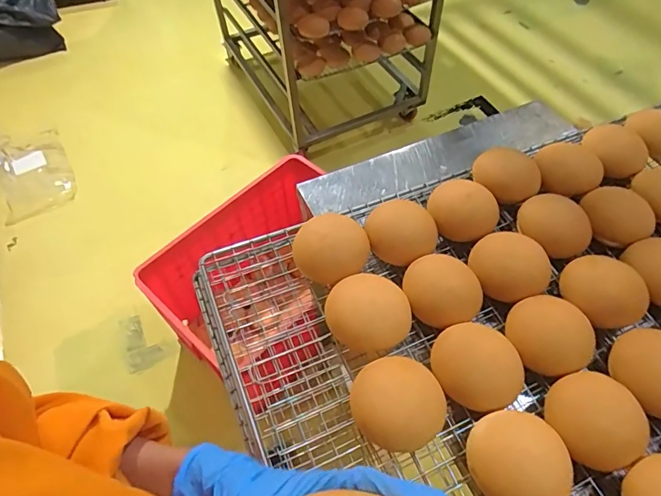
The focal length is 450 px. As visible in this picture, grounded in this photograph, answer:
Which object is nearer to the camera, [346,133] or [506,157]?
[506,157]

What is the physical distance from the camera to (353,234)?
0.586 metres

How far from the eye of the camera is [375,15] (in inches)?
57.79

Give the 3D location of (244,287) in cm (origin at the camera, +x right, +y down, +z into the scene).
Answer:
(-11.3, 5.2, 59.2)

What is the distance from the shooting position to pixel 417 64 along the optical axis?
5.750ft

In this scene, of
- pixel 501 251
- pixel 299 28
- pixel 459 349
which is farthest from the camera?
pixel 299 28

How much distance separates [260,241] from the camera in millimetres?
619

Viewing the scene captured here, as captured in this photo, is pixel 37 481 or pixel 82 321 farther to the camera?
pixel 82 321

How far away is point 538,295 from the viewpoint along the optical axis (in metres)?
0.557

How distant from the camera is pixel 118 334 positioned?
1524 mm

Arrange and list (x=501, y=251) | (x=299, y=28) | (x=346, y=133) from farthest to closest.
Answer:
1. (x=346, y=133)
2. (x=299, y=28)
3. (x=501, y=251)

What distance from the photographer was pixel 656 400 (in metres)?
0.493

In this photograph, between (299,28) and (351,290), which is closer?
(351,290)

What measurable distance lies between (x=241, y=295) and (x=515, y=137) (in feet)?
1.878

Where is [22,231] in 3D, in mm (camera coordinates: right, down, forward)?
(-1178, -64, 1722)

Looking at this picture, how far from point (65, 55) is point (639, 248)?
8.889 feet

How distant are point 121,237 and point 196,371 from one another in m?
0.676

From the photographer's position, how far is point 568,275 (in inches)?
22.75

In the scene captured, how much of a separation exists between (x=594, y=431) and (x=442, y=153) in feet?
1.681

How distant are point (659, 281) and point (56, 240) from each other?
6.226ft

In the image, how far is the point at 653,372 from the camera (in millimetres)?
499

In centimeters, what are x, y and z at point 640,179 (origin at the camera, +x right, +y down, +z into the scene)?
(46.8, -10.3, 67.9)

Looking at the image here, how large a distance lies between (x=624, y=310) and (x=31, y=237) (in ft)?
6.313
